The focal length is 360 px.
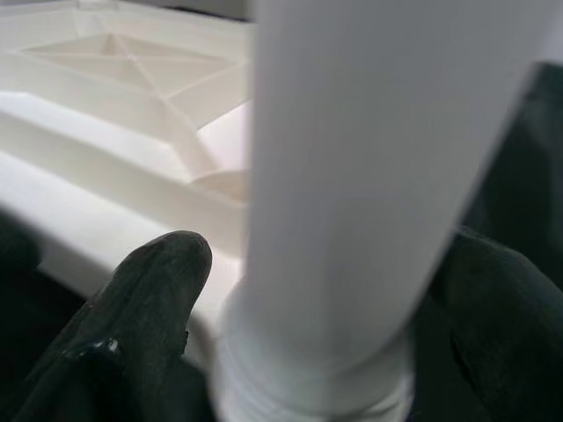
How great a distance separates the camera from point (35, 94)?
9.60 inches

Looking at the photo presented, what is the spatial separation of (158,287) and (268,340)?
0.089 ft

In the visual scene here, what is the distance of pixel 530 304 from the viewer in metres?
0.06

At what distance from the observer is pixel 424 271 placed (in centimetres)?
7.3

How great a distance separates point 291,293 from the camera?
70 mm

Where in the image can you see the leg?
(369, 202)

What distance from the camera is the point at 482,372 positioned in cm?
6.7

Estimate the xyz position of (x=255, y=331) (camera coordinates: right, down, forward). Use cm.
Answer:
(-0.6, 2.9, 8.2)

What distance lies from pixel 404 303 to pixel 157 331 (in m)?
0.05

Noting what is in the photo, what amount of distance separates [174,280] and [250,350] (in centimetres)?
2.6

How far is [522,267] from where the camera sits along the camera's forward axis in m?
0.07

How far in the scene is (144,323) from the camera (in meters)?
0.06

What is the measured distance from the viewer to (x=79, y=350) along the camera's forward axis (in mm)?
54

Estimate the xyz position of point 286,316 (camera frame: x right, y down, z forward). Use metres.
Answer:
(0.001, 0.023, 0.073)

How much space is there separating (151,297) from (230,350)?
0.03 meters
